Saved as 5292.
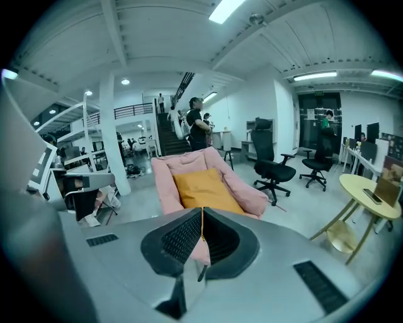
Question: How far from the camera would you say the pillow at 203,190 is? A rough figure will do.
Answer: 0.6 m

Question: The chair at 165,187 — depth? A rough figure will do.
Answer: 0.6 m

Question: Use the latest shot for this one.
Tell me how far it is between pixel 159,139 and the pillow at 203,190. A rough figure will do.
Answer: 3.5 m

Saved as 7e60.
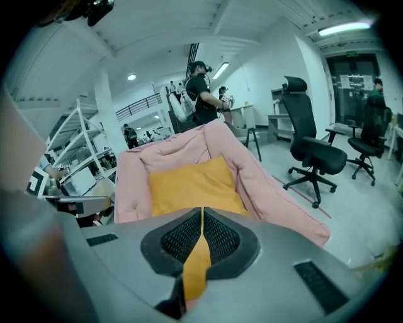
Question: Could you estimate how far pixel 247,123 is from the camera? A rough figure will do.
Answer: 2.6 m

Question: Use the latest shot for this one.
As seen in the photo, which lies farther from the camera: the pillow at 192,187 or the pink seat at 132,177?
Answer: the pink seat

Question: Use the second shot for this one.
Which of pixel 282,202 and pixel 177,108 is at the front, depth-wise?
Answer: pixel 282,202

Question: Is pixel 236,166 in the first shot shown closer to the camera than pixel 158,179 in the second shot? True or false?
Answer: false

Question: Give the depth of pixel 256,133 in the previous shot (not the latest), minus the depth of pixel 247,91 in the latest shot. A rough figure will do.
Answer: -1.1 m

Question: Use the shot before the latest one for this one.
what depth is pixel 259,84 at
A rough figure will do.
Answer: 2.0 m

